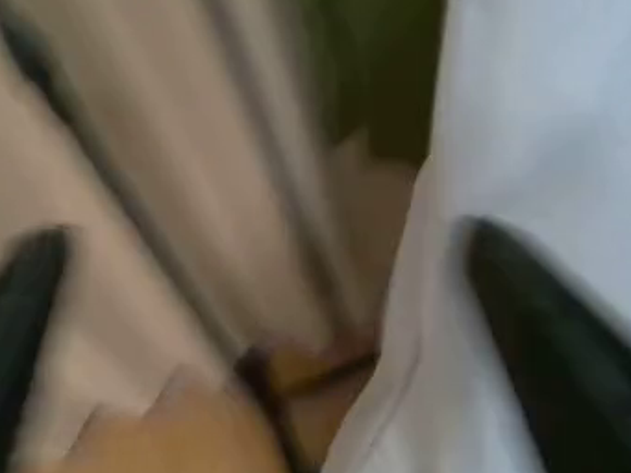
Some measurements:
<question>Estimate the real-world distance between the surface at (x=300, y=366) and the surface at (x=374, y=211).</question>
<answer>About 0.375 metres</answer>
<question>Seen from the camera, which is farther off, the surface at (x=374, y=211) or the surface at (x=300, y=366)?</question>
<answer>The surface at (x=300, y=366)</answer>
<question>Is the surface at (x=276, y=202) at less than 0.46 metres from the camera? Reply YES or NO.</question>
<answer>NO</answer>
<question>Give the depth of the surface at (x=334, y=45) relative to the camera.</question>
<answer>About 0.756 metres</answer>
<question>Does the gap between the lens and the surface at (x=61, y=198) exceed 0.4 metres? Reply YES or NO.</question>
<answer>YES</answer>
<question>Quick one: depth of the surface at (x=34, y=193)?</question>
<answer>About 0.803 metres</answer>
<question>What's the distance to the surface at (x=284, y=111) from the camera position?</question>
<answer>About 0.822 metres</answer>
